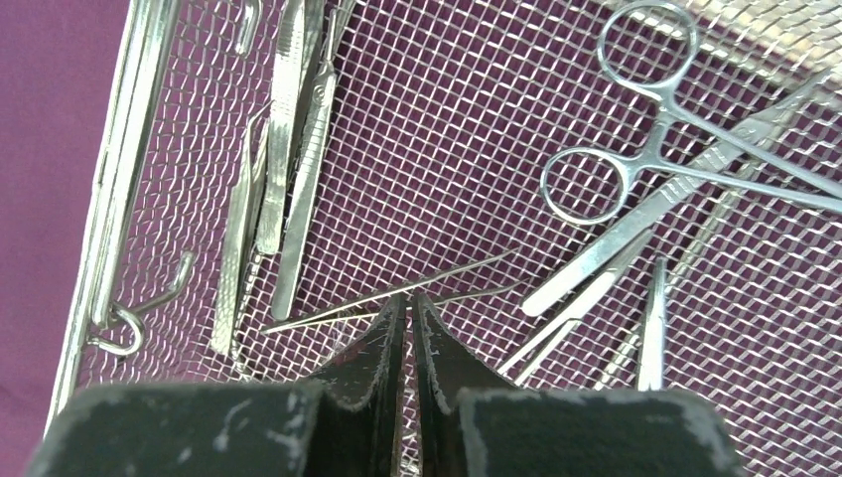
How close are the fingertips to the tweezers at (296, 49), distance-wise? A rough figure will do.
around 10 cm
